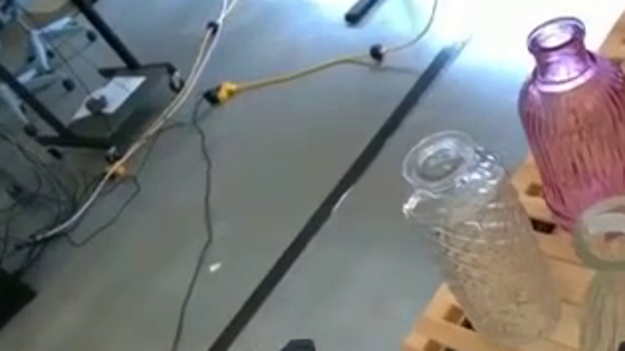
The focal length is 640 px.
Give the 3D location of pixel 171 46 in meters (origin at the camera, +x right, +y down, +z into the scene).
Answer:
(-0.759, -0.702, 3.816)

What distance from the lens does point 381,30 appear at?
286.5cm

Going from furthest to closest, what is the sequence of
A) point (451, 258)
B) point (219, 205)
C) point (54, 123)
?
point (54, 123), point (219, 205), point (451, 258)

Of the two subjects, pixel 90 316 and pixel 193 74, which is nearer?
pixel 90 316

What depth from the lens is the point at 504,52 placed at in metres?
2.335

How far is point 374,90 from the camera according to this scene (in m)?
2.560

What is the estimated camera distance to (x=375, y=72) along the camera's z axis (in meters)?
2.646

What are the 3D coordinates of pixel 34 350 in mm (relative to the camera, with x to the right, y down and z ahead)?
(-994, 636, 2418)

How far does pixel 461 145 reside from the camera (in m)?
0.294

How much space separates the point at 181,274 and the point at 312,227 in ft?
1.686

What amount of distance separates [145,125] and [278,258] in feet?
4.620

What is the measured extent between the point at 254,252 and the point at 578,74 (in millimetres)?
1934

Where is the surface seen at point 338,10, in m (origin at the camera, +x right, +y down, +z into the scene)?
(0.137, -0.775, 3.176)

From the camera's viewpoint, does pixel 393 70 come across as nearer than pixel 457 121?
No

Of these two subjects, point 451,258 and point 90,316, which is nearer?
point 451,258

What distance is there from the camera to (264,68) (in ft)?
10.211

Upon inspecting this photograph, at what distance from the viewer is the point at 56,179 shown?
3224 mm

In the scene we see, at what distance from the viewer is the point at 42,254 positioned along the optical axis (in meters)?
2.884

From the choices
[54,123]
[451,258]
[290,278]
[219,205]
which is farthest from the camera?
[54,123]

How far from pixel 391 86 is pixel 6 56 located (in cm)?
268.5

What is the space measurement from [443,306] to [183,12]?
155.08 inches

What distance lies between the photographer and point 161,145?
3.063 m

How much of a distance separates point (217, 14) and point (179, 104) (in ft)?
2.603
